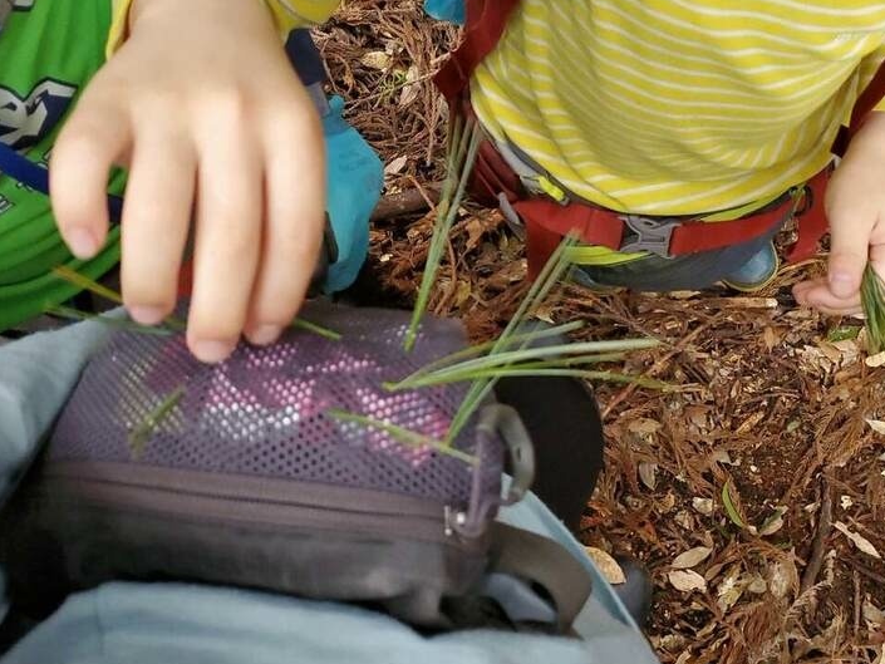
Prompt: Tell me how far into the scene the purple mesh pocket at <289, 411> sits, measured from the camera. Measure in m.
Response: Maybe 0.459 metres.

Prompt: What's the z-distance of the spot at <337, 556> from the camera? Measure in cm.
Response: The depth is 44.9 centimetres.

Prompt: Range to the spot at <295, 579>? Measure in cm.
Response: 45.4 centimetres or so.

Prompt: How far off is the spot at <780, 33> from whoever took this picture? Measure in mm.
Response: Around 634 millimetres.

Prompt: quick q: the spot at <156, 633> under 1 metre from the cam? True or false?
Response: True.

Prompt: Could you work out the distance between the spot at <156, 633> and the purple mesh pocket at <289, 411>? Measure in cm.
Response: It's about 9.2 centimetres.

